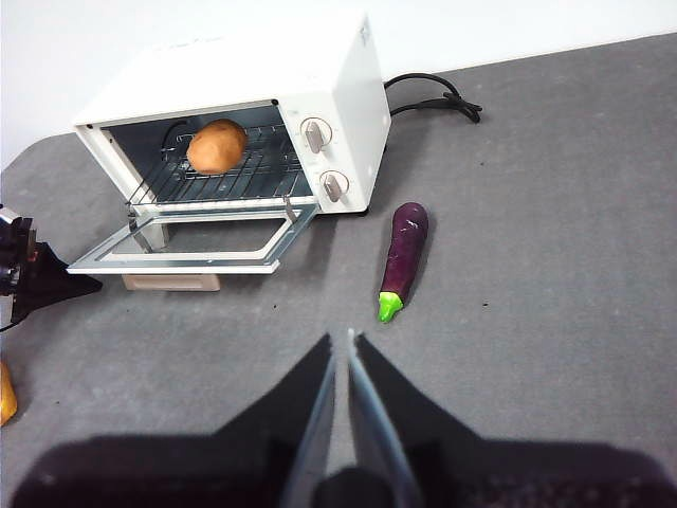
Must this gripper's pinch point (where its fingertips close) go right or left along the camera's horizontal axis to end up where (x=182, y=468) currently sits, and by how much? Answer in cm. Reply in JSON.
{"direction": "left", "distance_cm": 1.8}

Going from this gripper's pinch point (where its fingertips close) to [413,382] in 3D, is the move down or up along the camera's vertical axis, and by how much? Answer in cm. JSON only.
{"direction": "down", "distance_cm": 10.2}

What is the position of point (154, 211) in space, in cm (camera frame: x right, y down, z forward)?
(-28.4, -6.1, 70.8)

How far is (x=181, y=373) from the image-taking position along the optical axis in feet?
1.798

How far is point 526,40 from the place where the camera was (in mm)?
814

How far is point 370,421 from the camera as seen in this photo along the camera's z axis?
0.094 m

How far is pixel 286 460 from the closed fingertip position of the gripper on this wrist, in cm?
6.9

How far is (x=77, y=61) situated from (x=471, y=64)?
76.9 centimetres

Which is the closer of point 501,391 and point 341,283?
point 501,391

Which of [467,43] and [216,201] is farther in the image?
[467,43]

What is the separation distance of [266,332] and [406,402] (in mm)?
483

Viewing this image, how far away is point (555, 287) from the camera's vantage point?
0.501 m

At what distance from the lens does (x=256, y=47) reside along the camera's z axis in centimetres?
62.8

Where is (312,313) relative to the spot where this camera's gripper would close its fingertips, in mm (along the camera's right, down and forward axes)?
(-40, 47, 425)

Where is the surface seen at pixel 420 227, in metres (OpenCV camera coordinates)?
(0.087, -0.030, 0.566)

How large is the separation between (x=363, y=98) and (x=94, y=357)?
0.467 meters

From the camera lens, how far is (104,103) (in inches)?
24.52

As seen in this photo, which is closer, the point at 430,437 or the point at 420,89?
the point at 430,437

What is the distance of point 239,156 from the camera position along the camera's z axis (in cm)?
63.3

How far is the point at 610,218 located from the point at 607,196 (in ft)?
0.124

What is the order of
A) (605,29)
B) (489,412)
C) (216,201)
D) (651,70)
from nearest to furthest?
(489,412)
(216,201)
(651,70)
(605,29)

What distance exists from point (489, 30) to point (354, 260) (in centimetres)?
49.5

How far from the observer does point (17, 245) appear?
55.5 cm

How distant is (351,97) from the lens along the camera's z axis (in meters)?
0.558

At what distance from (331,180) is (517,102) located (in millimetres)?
360

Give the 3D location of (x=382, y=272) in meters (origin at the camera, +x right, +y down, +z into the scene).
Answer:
(0.043, 0.025, 0.576)

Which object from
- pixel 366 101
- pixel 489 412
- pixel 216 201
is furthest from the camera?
pixel 216 201
